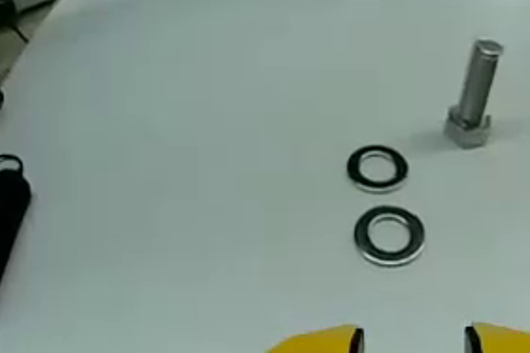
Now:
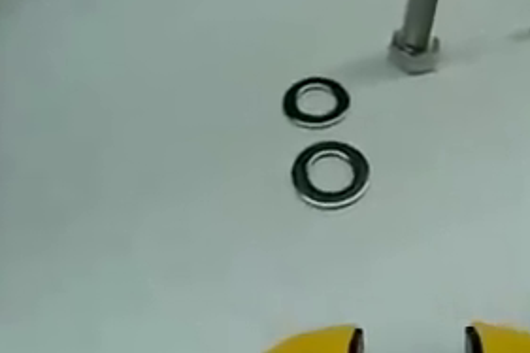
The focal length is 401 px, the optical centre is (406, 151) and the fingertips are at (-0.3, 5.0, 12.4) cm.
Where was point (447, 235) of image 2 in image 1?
[493, 295]
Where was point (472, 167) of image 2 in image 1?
[517, 235]
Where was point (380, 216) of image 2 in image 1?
[434, 275]
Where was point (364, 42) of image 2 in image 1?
[422, 114]
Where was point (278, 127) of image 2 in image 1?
[340, 189]
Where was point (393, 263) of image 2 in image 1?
[443, 318]
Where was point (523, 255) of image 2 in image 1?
out of view
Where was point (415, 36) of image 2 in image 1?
[470, 112]
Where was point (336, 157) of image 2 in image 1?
[395, 221]
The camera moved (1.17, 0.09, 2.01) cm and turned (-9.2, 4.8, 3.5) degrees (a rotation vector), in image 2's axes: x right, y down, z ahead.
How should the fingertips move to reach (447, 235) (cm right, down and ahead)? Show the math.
Match in image 1: (493, 295)
Lens distortion: too large to triangulate
Depth by eye: about 17.6 cm
Right of the camera = (x - centre x) * depth / focal length = (447 - 406) * 17.6 / 401 = 1.8 cm
Down from the camera = (y - centre y) * depth / focal length = (235 - 151) * 17.6 / 401 = 3.7 cm
Offset = (right, down, depth) - fingertips = (1.8, 3.7, 17.6) - (-0.3, 5.0, 12.4) = (2.1, -1.3, 5.2) cm
If I closed now, would that point be between the fingertips? no
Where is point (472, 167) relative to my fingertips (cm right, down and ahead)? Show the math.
Match in image 1: (517, 235)
Lens distortion: too large to triangulate
Depth by eye: about 20.1 cm
Right of the camera = (x - centre x) * depth / focal length = (472 - 406) * 20.1 / 401 = 3.3 cm
Down from the camera = (y - centre y) * depth / focal length = (167 - 151) * 20.1 / 401 = 0.8 cm
Offset = (right, down, depth) - fingertips = (3.3, 0.8, 20.1) - (-0.3, 5.0, 12.4) = (3.6, -4.2, 7.7) cm
If I closed now, would that point be between the fingertips? no
